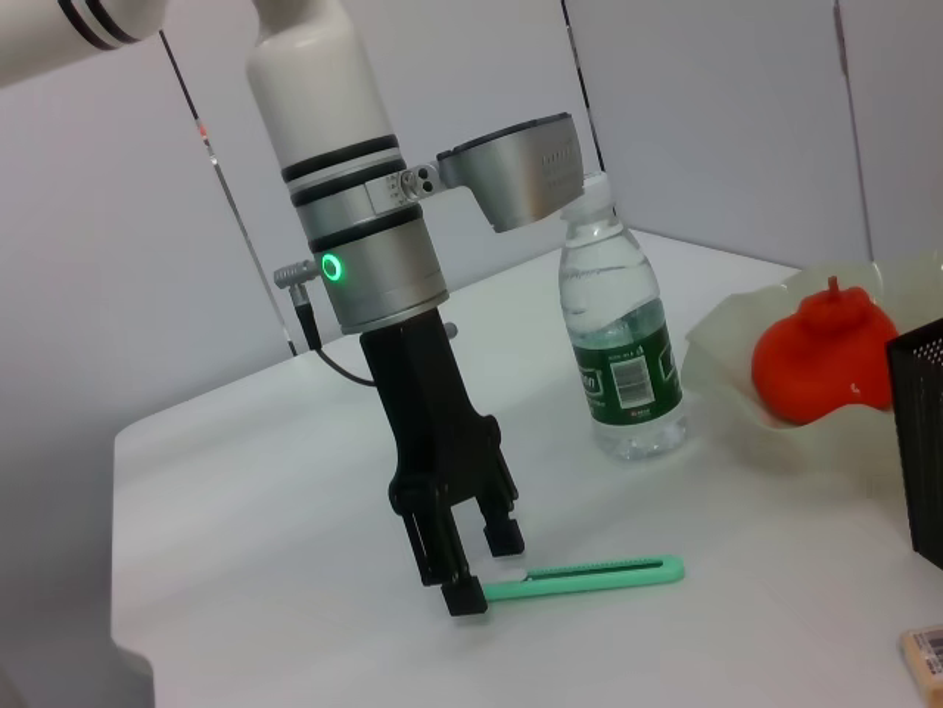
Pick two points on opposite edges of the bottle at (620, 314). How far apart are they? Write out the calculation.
True size ≈ 5.7 cm
Opposite edges: (568, 328), (661, 305)
Apparent size = √((661 - 568)² + (328 - 305)²) = 96 px
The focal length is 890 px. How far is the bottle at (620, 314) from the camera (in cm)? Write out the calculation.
Depth = focal length · true size / apparent size = 890 · 5.7 / 96 = 52.8 cm
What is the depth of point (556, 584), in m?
0.465
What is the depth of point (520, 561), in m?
0.505
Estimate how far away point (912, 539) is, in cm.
41.8
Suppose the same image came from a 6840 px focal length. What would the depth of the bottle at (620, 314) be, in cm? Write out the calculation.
Depth = focal length · true size / apparent size = 6840 · 5.7 / 96 = 406.1 cm
